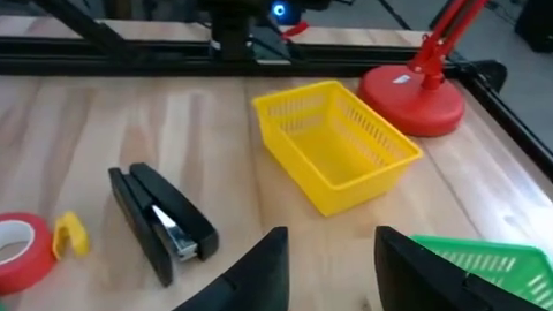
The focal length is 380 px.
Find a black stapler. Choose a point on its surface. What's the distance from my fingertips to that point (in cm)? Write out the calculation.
Where the fingertips would meet: pixel (340, 249), depth ≈ 10.9 cm
Black stapler: pixel (174, 230), depth ≈ 30.5 cm
Forward = object depth - fingertip depth = 30.5 - 10.9 = 19.6 cm
Right of the fingertips ≈ -11.5 cm
Down from the fingertips ≈ 1.9 cm
Distance = sqrt(forward^2 + right^2 + down^2) = sqrt(19.6^2 + (-11.5)^2 + 1.9^2) = 22.8 cm
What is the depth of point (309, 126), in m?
0.45
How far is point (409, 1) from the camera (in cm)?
344.7
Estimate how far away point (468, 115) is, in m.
0.54
